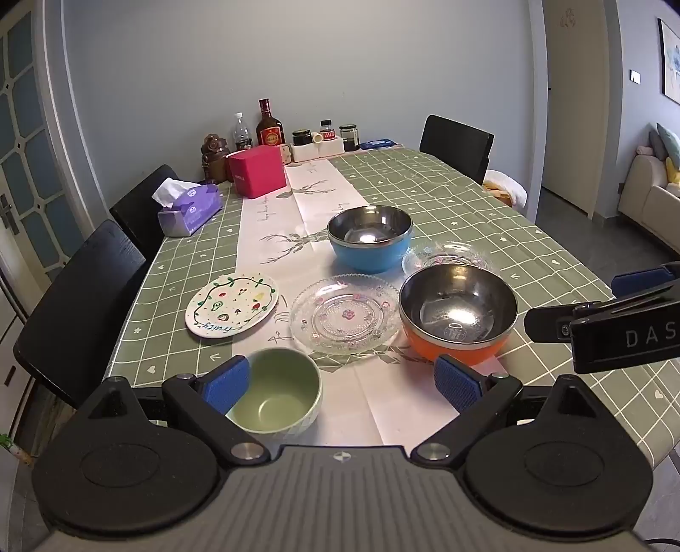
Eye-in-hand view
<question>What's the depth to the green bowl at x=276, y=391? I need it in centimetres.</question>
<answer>31.3 cm</answer>
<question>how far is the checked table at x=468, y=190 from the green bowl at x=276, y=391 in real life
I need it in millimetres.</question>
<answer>625 mm</answer>
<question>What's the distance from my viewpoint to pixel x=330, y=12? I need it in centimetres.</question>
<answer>85.1 cm</answer>
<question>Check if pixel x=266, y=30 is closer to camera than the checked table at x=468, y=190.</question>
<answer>no</answer>
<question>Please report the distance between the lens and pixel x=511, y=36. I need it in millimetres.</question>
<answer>973 mm</answer>
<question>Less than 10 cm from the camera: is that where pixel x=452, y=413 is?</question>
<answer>no</answer>
